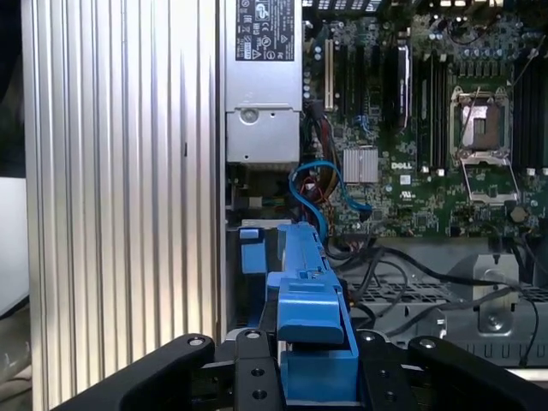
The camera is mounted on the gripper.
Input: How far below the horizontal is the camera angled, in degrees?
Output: 89
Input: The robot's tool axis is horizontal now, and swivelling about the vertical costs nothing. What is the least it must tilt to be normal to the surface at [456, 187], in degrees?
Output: 87
